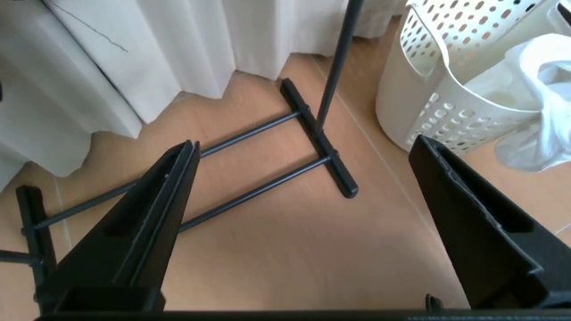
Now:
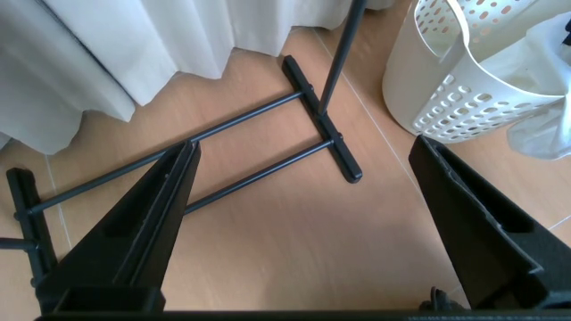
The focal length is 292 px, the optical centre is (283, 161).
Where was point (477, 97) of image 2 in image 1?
[462, 113]
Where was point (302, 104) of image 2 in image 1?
[299, 124]
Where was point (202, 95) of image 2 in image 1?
[204, 116]
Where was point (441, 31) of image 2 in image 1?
[428, 55]
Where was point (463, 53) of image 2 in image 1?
[444, 72]
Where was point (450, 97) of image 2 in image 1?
[437, 114]
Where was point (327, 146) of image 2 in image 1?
[324, 163]
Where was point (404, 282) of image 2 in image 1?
[402, 295]
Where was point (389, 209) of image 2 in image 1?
[385, 223]
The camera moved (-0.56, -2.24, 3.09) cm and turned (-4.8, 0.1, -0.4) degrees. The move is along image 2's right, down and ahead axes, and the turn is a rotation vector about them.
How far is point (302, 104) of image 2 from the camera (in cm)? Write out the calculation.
Same point in image 1: (299, 124)
Lens distortion: small
Corrected for the turn = (299, 124) rotated by (4.8, -0.1, 0.4) degrees = (299, 99)
Disparity in y = 99 - 104 = -5 px, too small to triangulate
Depth: about 82.9 cm
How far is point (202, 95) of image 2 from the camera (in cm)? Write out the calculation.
Same point in image 1: (204, 116)
Lens distortion: small
Corrected for the turn = (204, 116) rotated by (4.8, -0.1, 0.4) degrees = (203, 90)
Disparity in y = 90 - 95 = -5 px, too small to triangulate
Depth: about 82.4 cm
